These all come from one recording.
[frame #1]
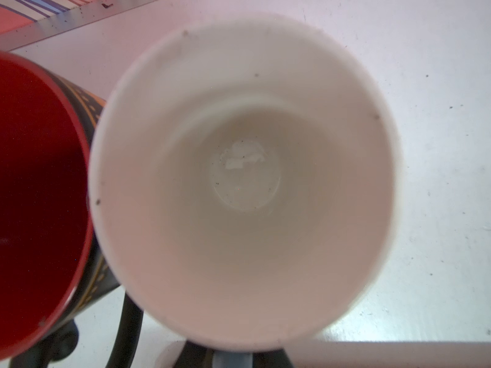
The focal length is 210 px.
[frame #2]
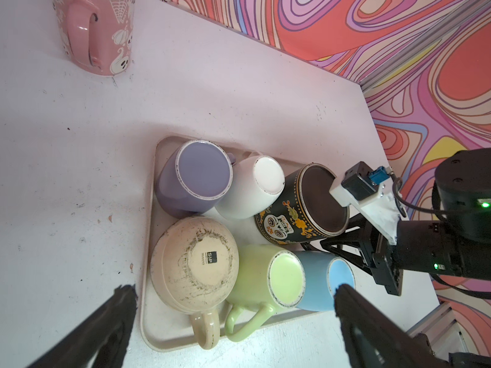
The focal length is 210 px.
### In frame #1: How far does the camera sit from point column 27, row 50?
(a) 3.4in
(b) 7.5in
(b)

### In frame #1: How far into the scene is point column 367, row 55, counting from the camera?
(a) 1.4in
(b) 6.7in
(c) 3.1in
(b)

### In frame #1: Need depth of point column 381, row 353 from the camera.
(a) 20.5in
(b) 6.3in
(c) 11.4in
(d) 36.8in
(b)

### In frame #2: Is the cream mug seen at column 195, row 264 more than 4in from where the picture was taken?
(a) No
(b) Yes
(b)

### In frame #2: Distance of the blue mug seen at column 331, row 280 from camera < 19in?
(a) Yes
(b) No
(a)

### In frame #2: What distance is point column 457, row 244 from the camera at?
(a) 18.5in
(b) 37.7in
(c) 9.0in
(c)

